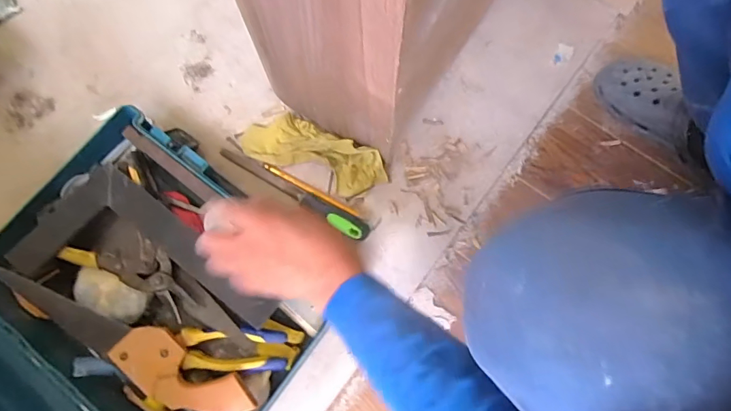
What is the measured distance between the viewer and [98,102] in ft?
2.232

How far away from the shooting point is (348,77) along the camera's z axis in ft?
1.529

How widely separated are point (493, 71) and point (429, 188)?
0.221 m

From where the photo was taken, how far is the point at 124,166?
0.607 metres

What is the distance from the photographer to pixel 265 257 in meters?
0.410

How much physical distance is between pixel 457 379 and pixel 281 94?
477mm

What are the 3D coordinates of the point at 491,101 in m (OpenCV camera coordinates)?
(0.196, -0.163, 0.672)

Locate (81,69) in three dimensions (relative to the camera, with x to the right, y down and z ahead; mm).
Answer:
(-450, -215, 682)

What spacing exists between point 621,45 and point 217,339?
0.742 meters

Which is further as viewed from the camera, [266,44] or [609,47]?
[609,47]

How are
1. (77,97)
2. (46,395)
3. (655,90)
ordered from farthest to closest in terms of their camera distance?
(77,97)
(655,90)
(46,395)

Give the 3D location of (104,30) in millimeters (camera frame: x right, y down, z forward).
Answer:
(-429, -288, 709)

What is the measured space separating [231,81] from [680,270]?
0.628 metres

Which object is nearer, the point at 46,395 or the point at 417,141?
the point at 46,395

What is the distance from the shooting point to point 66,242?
0.544 metres

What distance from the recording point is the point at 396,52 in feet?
1.234

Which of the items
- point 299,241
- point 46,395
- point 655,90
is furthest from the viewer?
point 655,90

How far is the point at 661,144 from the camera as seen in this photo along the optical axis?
634 millimetres

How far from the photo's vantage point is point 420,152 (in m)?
0.649

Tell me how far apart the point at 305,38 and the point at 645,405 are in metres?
0.414

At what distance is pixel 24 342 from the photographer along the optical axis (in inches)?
20.23

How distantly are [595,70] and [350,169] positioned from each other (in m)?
0.422

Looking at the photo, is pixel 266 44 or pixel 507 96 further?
pixel 507 96
